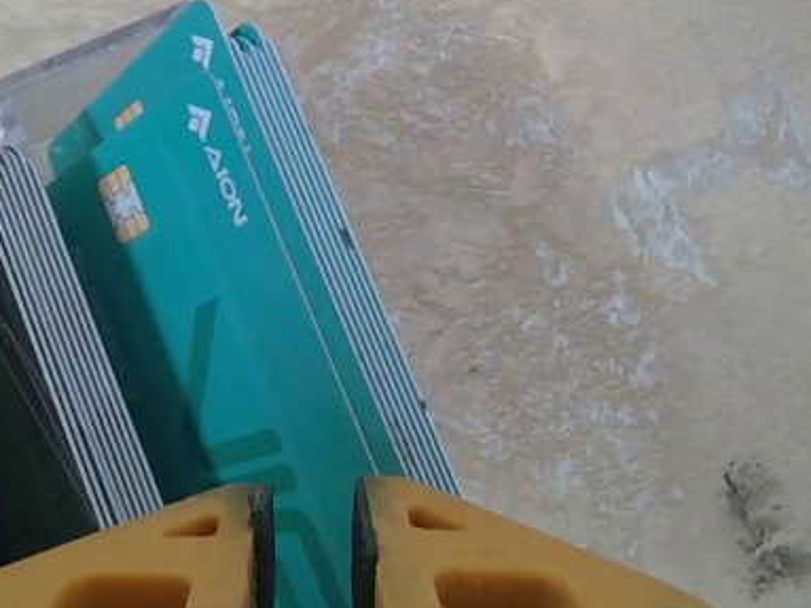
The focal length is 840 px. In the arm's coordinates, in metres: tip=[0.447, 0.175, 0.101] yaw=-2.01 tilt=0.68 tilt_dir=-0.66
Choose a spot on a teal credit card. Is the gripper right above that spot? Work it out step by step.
Teal credit card: pixel (233, 390)
Where the gripper would land: (291, 494)
Gap right in the image ~ -0.008 m
Gap up in the image ~ 0.014 m
Image right, in the arm's axes = (cos(yaw), sin(yaw)) = (cos(-2.01), sin(-2.01)) = (-0.425, -0.905)
Image up, in the arm's axes = (-sin(yaw), cos(yaw)) = (0.905, -0.425)
Move = gap right * image right + gap up * image up = -0.008 * (-0.425, -0.905) + 0.014 * (0.905, -0.425) = (0.016, 0.001) m
Target = tip + move = (0.447, 0.175) + (0.016, 0.001) = (0.463, 0.176) m
Distance to move = sqrt(0.016**2 + 0.001**2) = 0.016 m
Lined up (within 0.02 m)? 0.016 < 0.02, so yes
